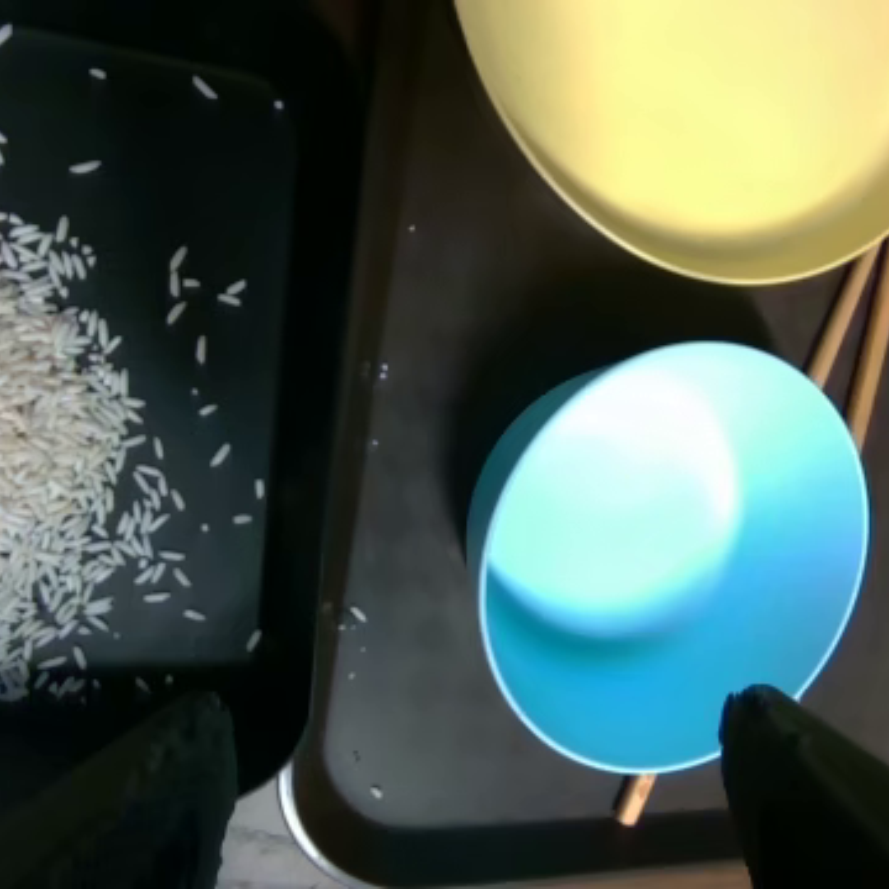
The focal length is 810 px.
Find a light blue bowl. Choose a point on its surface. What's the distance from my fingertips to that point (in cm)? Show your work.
Where the fingertips would meet: pixel (465, 730), depth ~ 9.5 cm
Light blue bowl: pixel (667, 522), depth ~ 26.2 cm
Forward = object depth - fingertip depth = 26.2 - 9.5 = 16.7 cm
Right of the fingertips ~ 6.4 cm
Down from the fingertips ~ -0.9 cm
Distance = sqrt(forward**2 + right**2 + down**2) = sqrt(16.7**2 + 6.4**2 + (-0.9)**2) = 17.9 cm
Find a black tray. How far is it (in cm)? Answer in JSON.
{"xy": [228, 176], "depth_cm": 20.3}
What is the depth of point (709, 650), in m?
0.261
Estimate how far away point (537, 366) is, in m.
0.241
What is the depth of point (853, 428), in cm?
28.2
